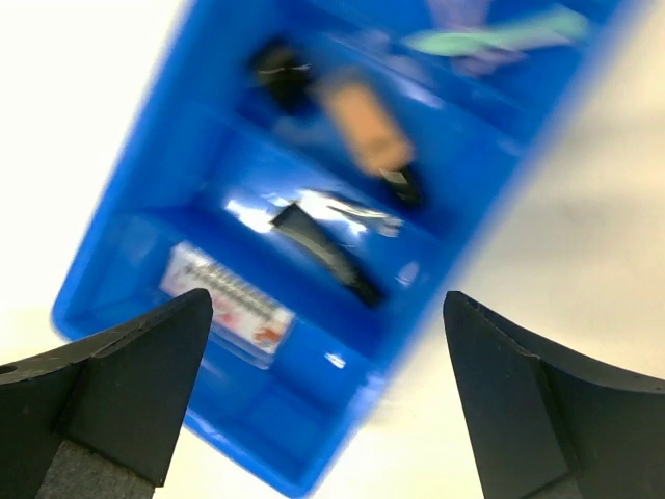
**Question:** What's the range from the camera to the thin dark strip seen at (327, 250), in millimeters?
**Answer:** About 281mm from the camera.

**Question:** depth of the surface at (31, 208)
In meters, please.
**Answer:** The camera is 0.346m from the surface at (31, 208).

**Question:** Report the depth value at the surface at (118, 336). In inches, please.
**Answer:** Its depth is about 3.8in.

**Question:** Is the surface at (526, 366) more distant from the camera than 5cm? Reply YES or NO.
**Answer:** YES.

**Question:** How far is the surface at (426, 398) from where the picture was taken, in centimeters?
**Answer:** The depth is 30.1cm.

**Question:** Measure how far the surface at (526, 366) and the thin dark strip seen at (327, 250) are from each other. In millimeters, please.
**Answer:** Best guess: 205mm.

